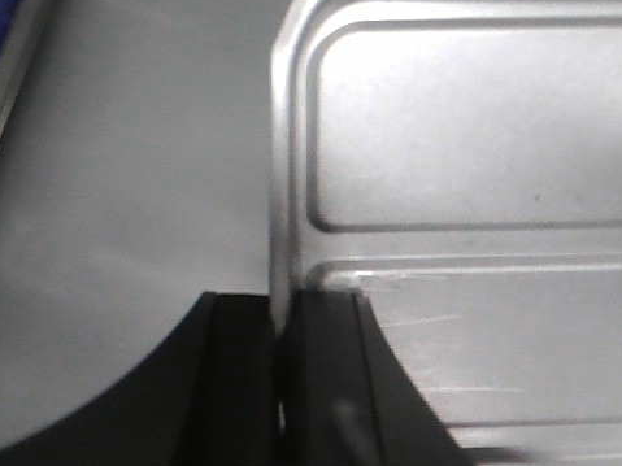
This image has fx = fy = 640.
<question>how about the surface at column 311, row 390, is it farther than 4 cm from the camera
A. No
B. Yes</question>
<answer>B. Yes</answer>
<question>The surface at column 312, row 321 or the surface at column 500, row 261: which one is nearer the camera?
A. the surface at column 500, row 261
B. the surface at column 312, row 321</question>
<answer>B. the surface at column 312, row 321</answer>
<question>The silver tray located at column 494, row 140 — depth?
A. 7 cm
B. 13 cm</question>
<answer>B. 13 cm</answer>
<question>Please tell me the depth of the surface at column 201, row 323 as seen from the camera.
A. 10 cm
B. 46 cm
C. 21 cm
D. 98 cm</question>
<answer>A. 10 cm</answer>
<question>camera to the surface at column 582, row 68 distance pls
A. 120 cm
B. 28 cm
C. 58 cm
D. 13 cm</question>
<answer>D. 13 cm</answer>
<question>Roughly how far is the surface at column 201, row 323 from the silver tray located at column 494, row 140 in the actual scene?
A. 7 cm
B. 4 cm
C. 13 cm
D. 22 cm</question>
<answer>A. 7 cm</answer>
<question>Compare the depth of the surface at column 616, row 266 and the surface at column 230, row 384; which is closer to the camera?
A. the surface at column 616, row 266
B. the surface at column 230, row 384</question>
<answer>B. the surface at column 230, row 384</answer>
